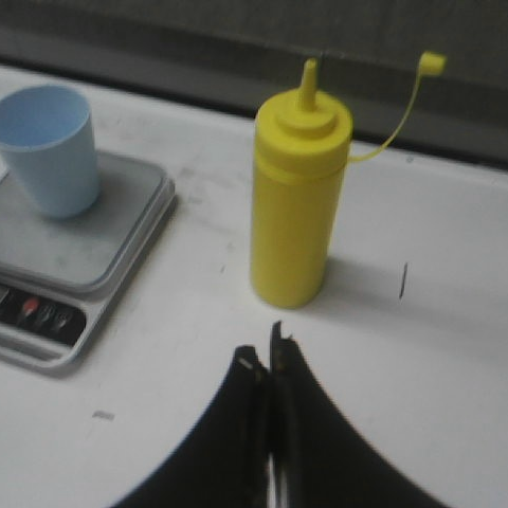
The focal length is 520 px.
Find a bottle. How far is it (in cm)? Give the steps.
Position in the image: (305, 126)
Opposite edges: (254, 180), (340, 186)
Apparent span = sqrt((340 - 254)^2 + (186 - 180)^2) = 86 px
Actual span ≈ 5.6 cm
Distance = focal length * actual span / apparent span = 520 * 5.6 / 86 = 33.9 cm
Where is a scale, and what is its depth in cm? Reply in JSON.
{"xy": [22, 290], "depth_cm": 40.8}
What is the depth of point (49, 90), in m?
0.410
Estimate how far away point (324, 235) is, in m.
0.377
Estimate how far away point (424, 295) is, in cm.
44.7
